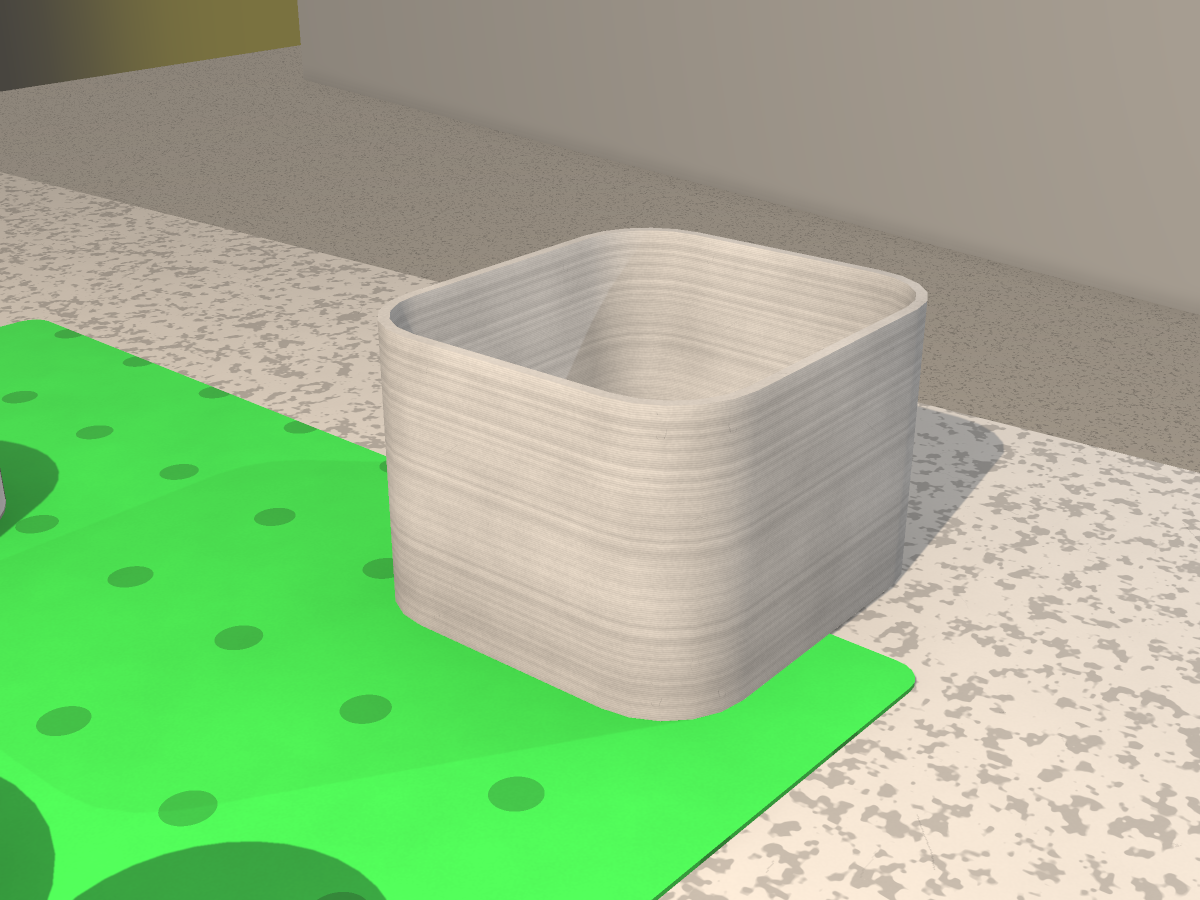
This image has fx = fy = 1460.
Find the true width of the bin.
A) 14.7 cm
B) 29.2 cm
A
How far does the bin lie from the point of view of this shot?
A) 33.7 cm
B) 55.8 cm
C) 20.4 cm
A
